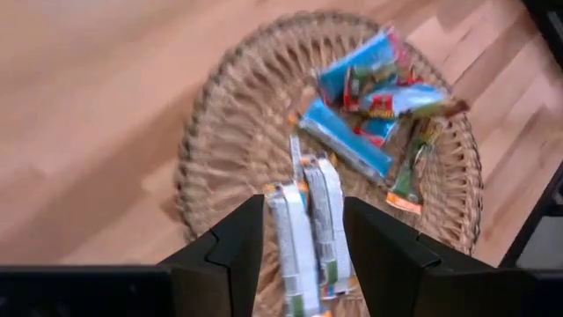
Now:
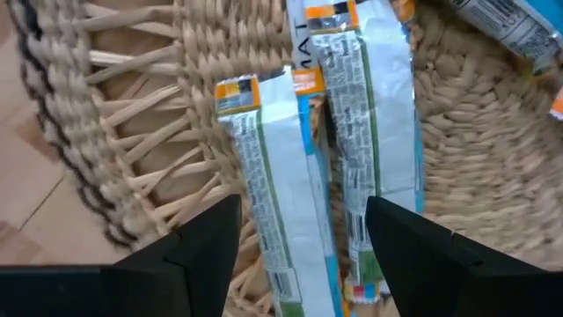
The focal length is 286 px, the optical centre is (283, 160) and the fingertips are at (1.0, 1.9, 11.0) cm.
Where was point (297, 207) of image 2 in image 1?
[301, 238]
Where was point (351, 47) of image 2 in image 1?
[319, 174]
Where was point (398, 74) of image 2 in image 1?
[336, 185]
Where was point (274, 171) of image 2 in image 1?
[292, 222]
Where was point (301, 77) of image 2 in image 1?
[299, 184]
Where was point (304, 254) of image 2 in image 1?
[303, 263]
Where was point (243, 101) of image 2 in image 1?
[277, 193]
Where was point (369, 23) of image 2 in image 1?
[323, 166]
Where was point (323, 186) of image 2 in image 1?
[310, 229]
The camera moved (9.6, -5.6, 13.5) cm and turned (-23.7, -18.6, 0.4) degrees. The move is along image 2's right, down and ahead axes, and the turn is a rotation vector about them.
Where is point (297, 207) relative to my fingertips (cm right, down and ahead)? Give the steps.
Match in image 1: (301, 238)
Lens distortion: small
With the camera's turn undone = (301, 238) rotated by (23.7, 18.6, -0.4) degrees = (399, 117)
Disparity in x = 399 - 297 = 102 px
Pixels from centre = 399 - 283 = 116 px
Depth = (focal length * move right - pixels from centre * move ahead) / disparity = (286 * 9.6 - 116 * 13.5) / 102 = (2745.6 - 1566) / 102 = 1179.6 / 102 = 11.6 cm
Right of the camera = (x - centre x) * depth / focal length = (297 - 283) * 11.6 / 286 = 0.6 cm
Down from the camera = (y - centre y) * depth / focal length = (207 - 160) * 11.6 / 286 = 1.9 cm
From the fingertips = (right, down, depth) - fingertips = (0.6, 1.9, 11.6) - (1.0, 1.9, 11.0) = (-0.4, 0.0, 0.6) cm
Would the fingertips close on that exact spot? maybe
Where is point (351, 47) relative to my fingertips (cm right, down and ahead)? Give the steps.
Match in image 1: (319, 174)
Lens distortion: small
With the camera's turn undone = (319, 174) rotated by (23.7, 18.6, -0.4) degrees = (429, 44)
Disparity in x = 429 - 351 = 78 px
Pixels from centre = 429 - 283 = 146 px
Depth = (focal length * move right - pixels from centre * move ahead) / disparity = (286 * 9.6 - 146 * 13.5) / 78 = (2745.6 - 1971) / 78 = 774.6 / 78 = 9.9 cm
Right of the camera = (x - centre x) * depth / focal length = (351 - 283) * 9.9 / 286 = 2.4 cm
Down from the camera = (y - centre y) * depth / focal length = (47 - 160) * 9.9 / 286 = -3.9 cm
From the fingertips = (right, down, depth) - fingertips = (2.4, -3.9, 9.9) - (1.0, 1.9, 11.0) = (1.4, -5.8, -1.1) cm
Would the fingertips close on that exact spot? no
